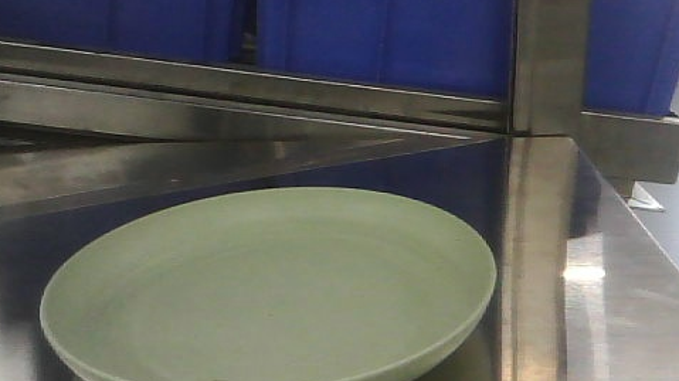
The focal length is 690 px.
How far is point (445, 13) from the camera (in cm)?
71.6
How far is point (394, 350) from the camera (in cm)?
33.1
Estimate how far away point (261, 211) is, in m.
0.46
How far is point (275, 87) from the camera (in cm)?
71.6
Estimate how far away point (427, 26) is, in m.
0.72
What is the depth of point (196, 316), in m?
0.36
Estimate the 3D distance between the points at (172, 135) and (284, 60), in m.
0.14
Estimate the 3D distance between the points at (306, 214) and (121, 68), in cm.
37.2
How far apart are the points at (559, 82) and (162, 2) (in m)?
0.44
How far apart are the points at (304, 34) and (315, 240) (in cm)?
35.1
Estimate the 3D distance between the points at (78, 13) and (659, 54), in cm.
62.9
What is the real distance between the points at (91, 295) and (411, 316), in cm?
16.6
